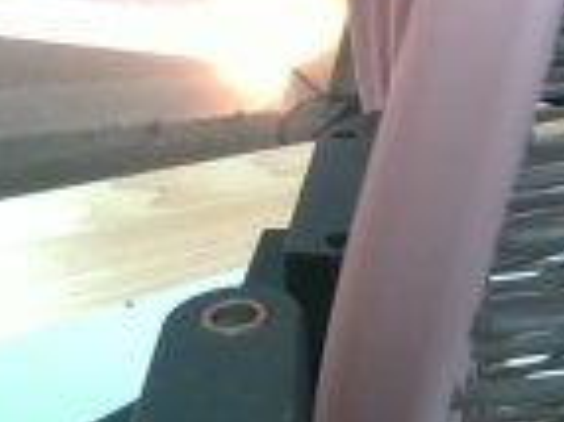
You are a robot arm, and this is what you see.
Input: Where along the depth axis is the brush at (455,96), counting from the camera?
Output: Somewhere near 2.2 inches.
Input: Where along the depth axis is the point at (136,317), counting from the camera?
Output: Somewhere near 13.5 inches.
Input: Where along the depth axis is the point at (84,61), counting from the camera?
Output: Somewhere near 71.0 inches.
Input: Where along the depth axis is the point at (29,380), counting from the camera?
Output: Somewhere near 12.2 inches.
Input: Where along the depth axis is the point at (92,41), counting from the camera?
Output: Somewhere near 68.7 inches.
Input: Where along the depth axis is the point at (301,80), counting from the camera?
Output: Somewhere near 75.8 inches.
